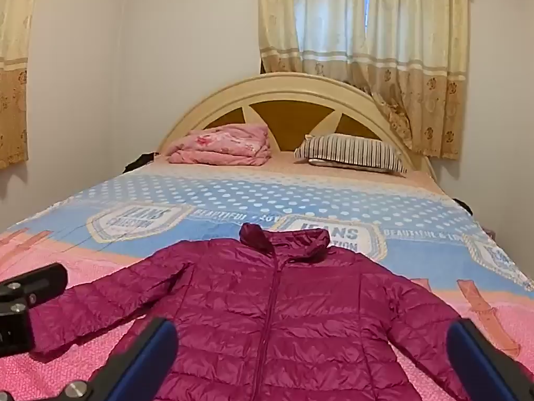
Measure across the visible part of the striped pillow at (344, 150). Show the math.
Actual size ≈ 57.3 cm
Opposite edges: (299, 146), (401, 157)
Apparent size = √((401 − 299)² + (157 − 146)²) = 103 px
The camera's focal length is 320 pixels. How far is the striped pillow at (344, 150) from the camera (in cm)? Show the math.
Depth = focal length × actual size / apparent size = 320 × 57.3 / 103 = 178.0 cm
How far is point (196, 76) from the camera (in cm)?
202.5
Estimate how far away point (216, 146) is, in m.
1.692
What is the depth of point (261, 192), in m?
1.239
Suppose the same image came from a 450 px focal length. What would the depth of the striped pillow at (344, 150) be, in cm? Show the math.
Depth = focal length × actual size / apparent size = 450 × 57.3 / 103 = 250.3 cm
